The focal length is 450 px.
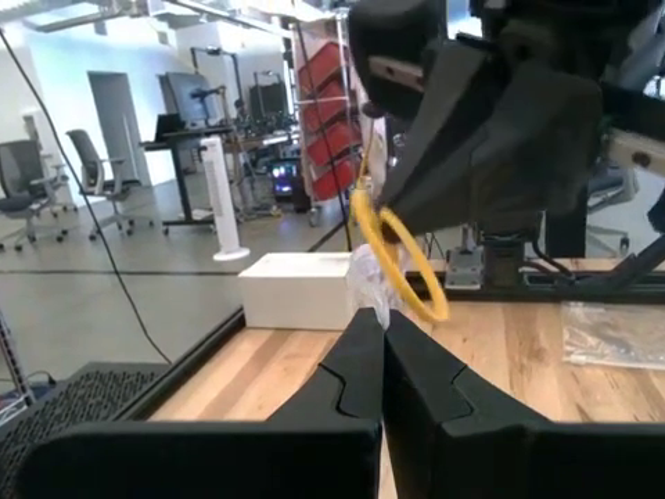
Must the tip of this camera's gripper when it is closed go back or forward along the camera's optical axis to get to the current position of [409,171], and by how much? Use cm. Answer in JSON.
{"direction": "forward", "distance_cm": 5.1}

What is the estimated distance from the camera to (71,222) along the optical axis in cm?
477.0

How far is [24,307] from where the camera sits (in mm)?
2959

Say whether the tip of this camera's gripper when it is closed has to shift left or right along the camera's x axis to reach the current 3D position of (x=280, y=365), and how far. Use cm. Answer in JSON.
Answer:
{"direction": "left", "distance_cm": 7.5}

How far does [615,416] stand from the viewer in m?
0.390

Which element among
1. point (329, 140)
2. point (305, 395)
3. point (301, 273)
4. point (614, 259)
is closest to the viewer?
point (305, 395)

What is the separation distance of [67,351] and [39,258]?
231.2cm

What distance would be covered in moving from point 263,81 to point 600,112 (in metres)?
4.917

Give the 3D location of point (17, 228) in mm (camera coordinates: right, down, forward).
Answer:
(-3178, -216, 4548)

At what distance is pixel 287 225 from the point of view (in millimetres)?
4043

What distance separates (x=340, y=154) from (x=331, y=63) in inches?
27.68

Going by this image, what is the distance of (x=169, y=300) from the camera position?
9.052ft

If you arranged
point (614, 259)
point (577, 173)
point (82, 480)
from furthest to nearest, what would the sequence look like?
point (614, 259) > point (577, 173) > point (82, 480)

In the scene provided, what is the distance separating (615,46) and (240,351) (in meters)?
0.524

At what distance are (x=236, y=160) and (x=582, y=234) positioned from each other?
11.330 ft

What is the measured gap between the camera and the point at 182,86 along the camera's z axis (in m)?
3.802

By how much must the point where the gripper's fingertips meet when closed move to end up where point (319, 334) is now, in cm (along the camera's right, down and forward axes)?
(-3.0, 9.4, 49.2)

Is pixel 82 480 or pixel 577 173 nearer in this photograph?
pixel 82 480

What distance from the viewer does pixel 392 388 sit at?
3.25 inches

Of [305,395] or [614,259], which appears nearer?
[305,395]

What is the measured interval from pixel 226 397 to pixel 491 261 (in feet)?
1.299

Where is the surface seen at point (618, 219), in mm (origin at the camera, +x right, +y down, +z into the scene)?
(1918, -200, 2949)

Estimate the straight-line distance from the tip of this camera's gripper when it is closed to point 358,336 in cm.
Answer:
2.4

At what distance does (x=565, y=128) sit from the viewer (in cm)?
15.2

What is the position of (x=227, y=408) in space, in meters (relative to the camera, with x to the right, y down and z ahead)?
(-0.110, 0.167, 0.471)

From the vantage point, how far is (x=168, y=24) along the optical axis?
4.855m

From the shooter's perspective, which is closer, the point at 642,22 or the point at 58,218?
the point at 642,22
